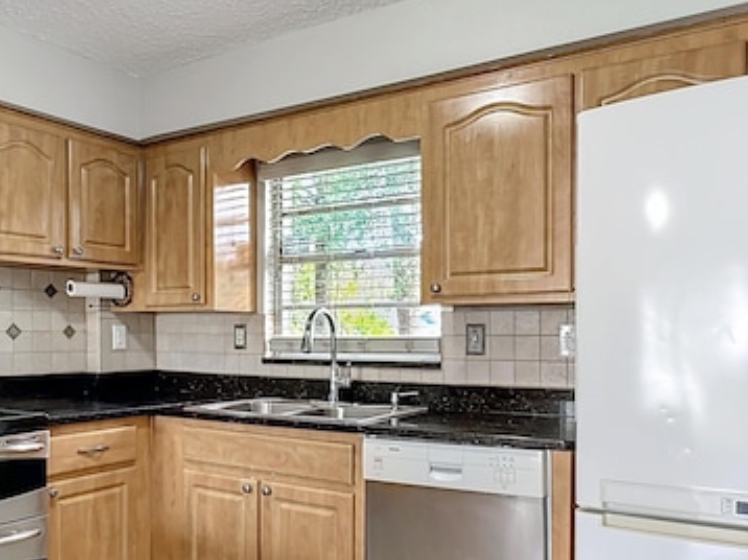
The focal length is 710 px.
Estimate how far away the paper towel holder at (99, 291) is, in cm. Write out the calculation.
Endpoints: (65, 289), (132, 289)
Physical size ≈ 31.7 cm
Size in pixels = 132 - 65 = 67 px
Distance = focal length · physical size / size in pixels = 710 · 31.7 / 67 = 335.9 cm
